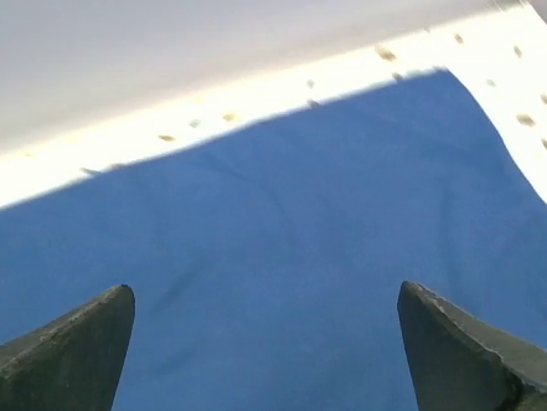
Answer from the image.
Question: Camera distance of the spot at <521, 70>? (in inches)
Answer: ~20.3 inches.

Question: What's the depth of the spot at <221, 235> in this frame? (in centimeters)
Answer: ~38.7 centimeters.

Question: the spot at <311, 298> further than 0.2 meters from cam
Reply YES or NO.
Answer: YES.

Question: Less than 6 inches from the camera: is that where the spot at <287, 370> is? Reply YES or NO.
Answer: NO.

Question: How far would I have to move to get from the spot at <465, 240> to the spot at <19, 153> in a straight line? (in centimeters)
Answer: ~38.0 centimeters.

